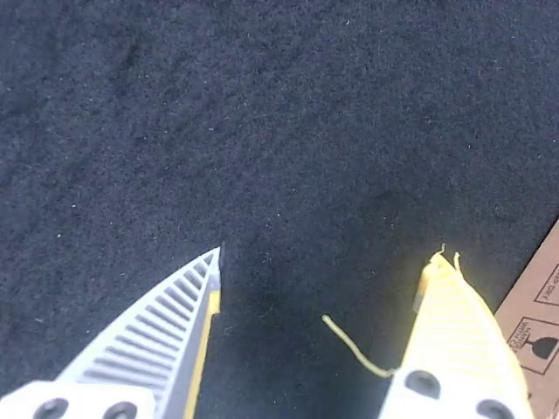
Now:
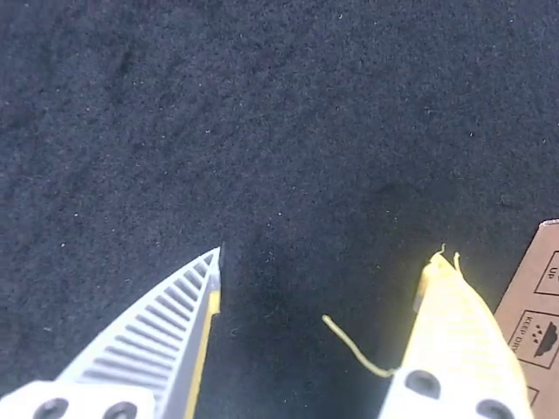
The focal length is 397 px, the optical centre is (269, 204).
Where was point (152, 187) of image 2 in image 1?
[152, 181]
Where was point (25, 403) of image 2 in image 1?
on the gripper
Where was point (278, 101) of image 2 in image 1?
[282, 103]
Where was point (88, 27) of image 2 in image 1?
[95, 17]
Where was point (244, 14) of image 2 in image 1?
[252, 14]
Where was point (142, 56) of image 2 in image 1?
[149, 49]
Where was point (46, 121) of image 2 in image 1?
[48, 110]
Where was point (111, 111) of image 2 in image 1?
[114, 103]
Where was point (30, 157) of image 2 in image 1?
[29, 145]
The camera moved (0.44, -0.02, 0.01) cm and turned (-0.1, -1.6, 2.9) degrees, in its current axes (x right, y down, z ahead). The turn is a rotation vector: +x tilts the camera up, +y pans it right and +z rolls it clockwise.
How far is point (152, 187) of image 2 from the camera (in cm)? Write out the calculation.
Same point in image 1: (152, 181)
Lens distortion: small
With the camera's turn undone = (152, 181) rotated by (0.1, 1.6, -2.9) degrees = (163, 186)
Parallax in x = 163 - 152 = 11 px
Pixels from centre = 163 - 269 = -106 px
Depth = (focal length * move right - pixels from centre * move ahead) / parallax = (397 * 0.44 - (-106) * 0.01) / 11 = (174.68 - (-1.06)) / 11 = 175.74 / 11 = 16.0 cm
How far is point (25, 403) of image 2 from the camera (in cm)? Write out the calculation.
Same point in image 1: it moves with the camera, so can't triangulate
Depth ~ 6.9 cm
